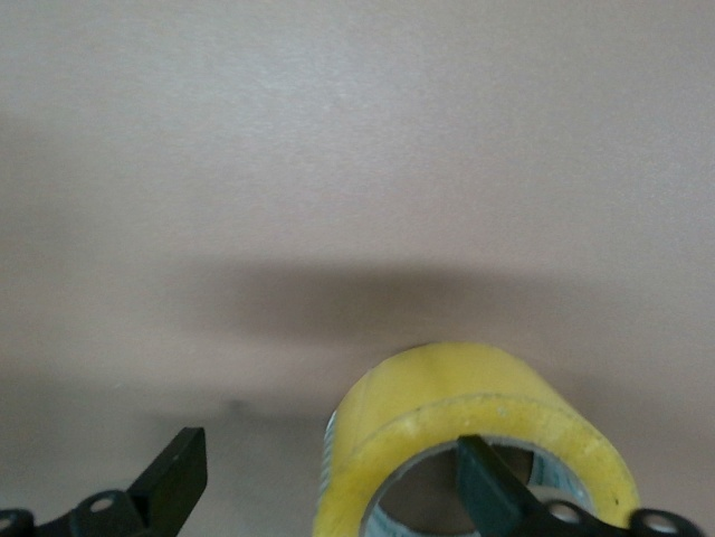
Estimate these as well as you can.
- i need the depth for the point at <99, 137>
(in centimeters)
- about 15.4 cm
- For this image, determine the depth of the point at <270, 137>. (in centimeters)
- about 15.5 cm
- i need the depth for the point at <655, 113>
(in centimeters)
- about 15.5 cm
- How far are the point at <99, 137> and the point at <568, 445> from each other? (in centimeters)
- about 18.7 cm
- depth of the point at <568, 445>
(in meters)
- about 0.129 m
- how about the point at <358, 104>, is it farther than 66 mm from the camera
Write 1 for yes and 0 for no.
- 1
